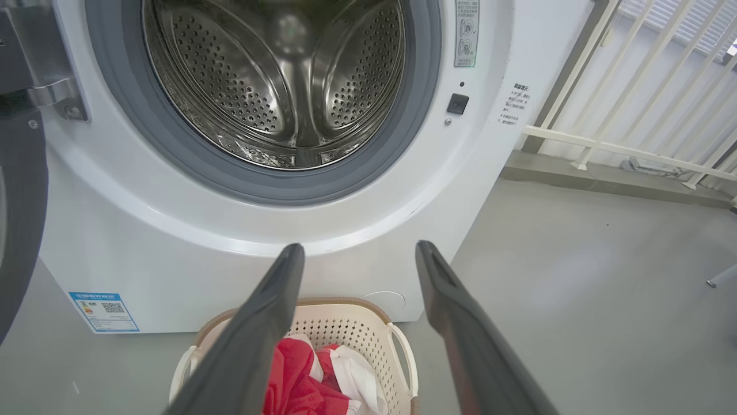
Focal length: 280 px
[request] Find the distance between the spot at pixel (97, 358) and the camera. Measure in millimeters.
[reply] Approx. 427 millimeters
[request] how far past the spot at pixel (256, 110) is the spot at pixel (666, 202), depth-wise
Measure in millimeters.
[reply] Approx. 868 millimeters
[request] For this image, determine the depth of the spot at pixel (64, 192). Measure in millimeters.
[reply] Approx. 287 millimeters
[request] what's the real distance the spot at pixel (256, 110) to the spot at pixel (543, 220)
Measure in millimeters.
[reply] Approx. 1056 millimeters
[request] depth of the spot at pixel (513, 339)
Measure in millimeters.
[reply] Approx. 608 millimeters
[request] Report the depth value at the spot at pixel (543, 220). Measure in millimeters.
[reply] Approx. 1070 millimeters
